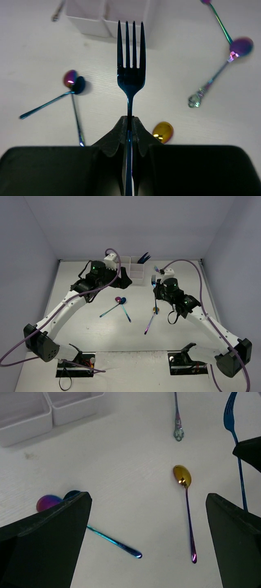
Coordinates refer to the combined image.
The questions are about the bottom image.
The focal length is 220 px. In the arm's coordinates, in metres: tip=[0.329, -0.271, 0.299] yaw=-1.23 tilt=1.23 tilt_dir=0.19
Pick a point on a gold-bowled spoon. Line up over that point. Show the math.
Gold-bowled spoon: pixel (182, 476)
Spot straight below the gripper: (92, 524)
Offset right in the image ≈ 0.173 m
Offset up in the image ≈ 0.105 m
Image right, in the arm's axes = (cos(yaw), sin(yaw)) = (cos(-1.23), sin(-1.23)) = (0.334, -0.942)
Image up, in the arm's axes = (-sin(yaw), cos(yaw)) = (0.942, 0.334)
Move = offset right · image right + offset up · image up = 0.173 · (0.334, -0.942) + 0.105 · (0.942, 0.334) = (0.157, -0.128) m
Goal = tip + move = (0.329, -0.271) + (0.157, -0.128) = (0.486, -0.399) m
Distance to move = √(0.157² + (-0.128)²) = 0.203 m
Lined up before moving (within 0.02 m)? 0.203 ≥ 0.02, so no
